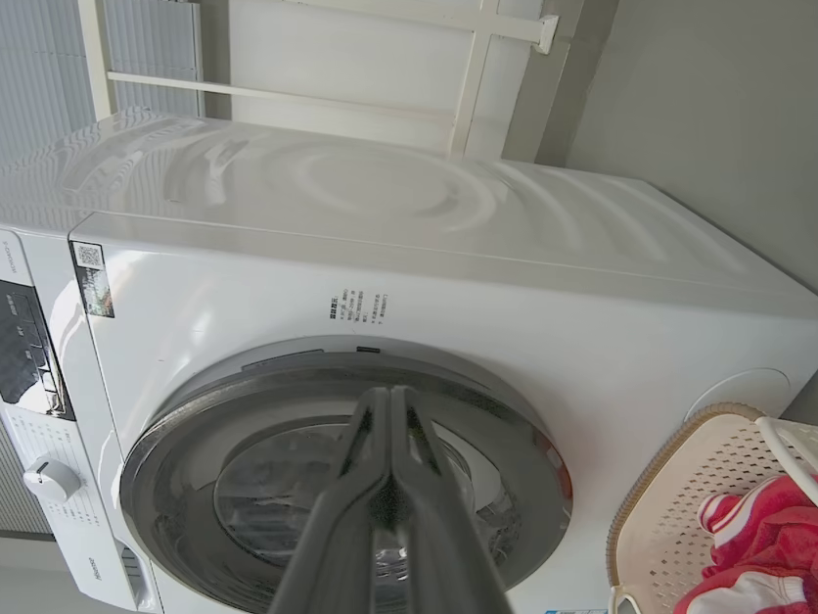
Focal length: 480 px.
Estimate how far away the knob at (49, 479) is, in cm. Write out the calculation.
Physical span ≈ 5.4 cm
Edges: (33, 463), (67, 497)
Span in pixels = √((67 − 33)² + (497 − 463)²) = 48 px
Depth = focal length × physical span / span in pixels = 480 × 5.4 / 48 = 54.0 cm
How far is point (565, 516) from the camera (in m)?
0.523
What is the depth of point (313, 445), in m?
0.512
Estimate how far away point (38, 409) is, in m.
0.489
